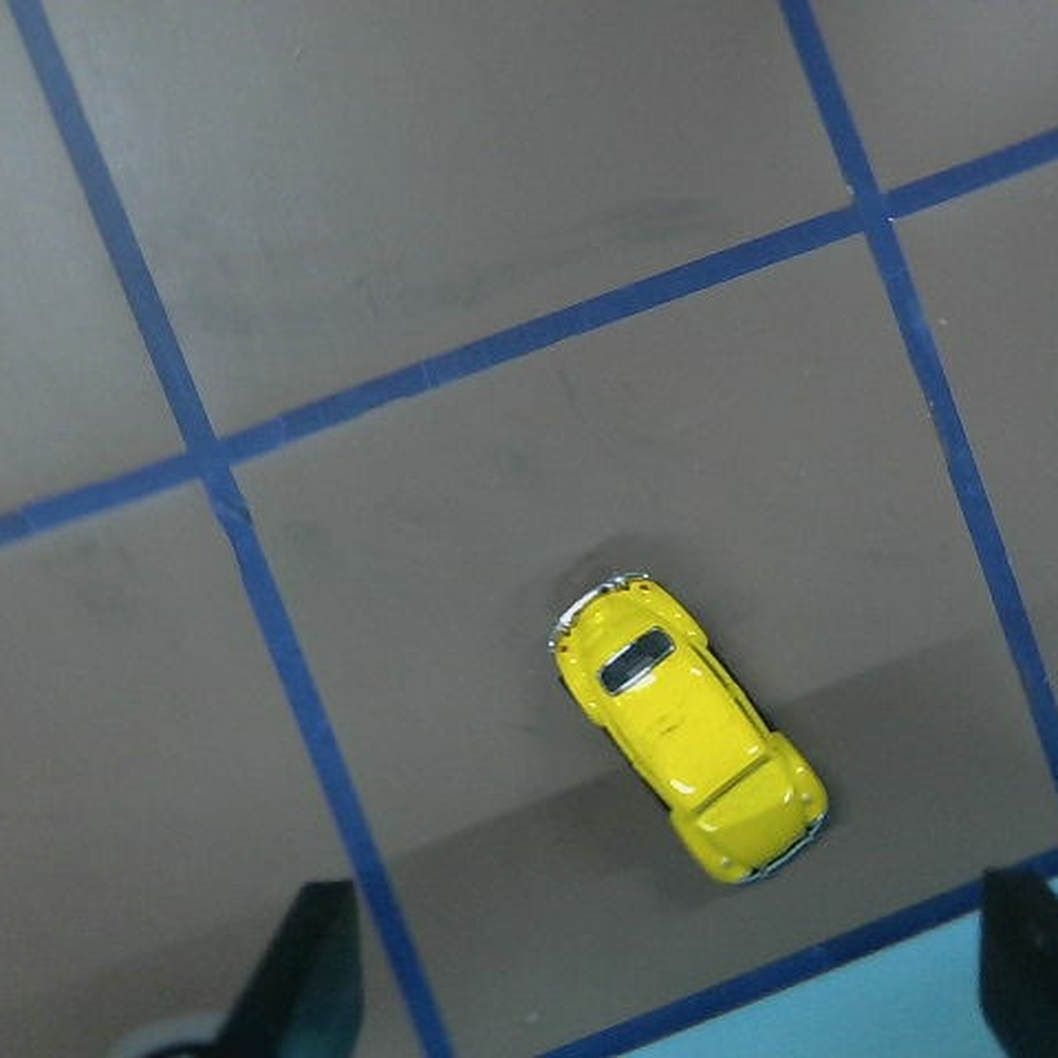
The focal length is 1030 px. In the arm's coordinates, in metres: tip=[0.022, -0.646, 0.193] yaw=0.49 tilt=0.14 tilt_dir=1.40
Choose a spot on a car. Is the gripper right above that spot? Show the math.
Car: pixel (746, 803)
Going straight down, the gripper lands at: (579, 705)
Offset right in the image ≈ 0.052 m
Offset up in the image ≈ -0.031 m
Image right, in the arm's axes = (cos(yaw), sin(yaw)) = (cos(0.49), sin(0.49)) = (0.882, 0.471)
Image up, in the arm's axes = (-sin(yaw), cos(yaw)) = (-0.471, 0.882)
Move = offset right * image right + offset up * image up = 0.052 * (0.882, 0.471) + (-0.031) * (-0.471, 0.882) = (0.060, -0.003) m
New position = tip + move = (0.022, -0.646) + (0.060, -0.003) = (0.082, -0.649) m
Distance to move = sqrt(0.060^2 + (-0.003)^2) = 0.060 m
Lined up (within 0.02 m)? 0.060 >= 0.02, so no
